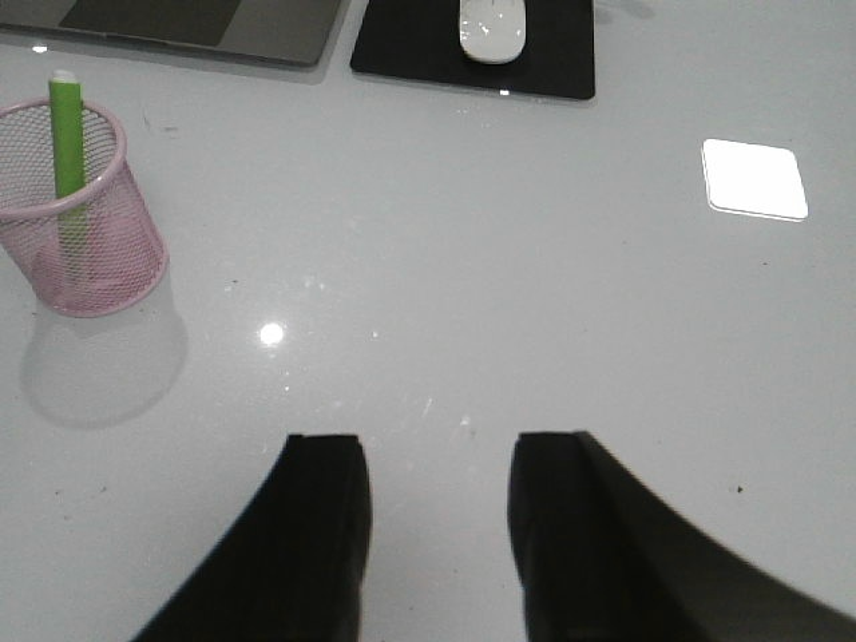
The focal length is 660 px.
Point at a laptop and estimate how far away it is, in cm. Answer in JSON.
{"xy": [286, 32], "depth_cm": 57.0}
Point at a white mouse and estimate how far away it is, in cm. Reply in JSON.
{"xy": [491, 26], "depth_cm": 56.8}
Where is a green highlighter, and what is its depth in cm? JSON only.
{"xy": [63, 87], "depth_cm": 35.5}
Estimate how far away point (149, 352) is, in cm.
39.8
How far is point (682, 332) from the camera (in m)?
0.43
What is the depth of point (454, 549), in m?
0.34
